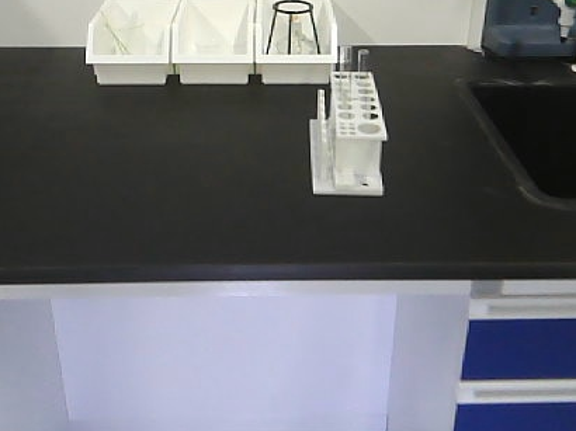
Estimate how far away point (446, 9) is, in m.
1.484
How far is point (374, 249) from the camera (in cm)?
85.7
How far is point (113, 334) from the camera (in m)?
1.390
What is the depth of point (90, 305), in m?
1.369
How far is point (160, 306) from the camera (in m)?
1.363
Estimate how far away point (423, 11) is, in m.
1.492
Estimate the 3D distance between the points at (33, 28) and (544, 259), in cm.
113.8
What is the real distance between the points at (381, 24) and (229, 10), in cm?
33.0
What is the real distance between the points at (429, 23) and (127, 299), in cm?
85.4
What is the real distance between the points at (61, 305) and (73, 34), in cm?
57.3
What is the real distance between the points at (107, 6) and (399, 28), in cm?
62.9
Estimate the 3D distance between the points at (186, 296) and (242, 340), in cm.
15.4
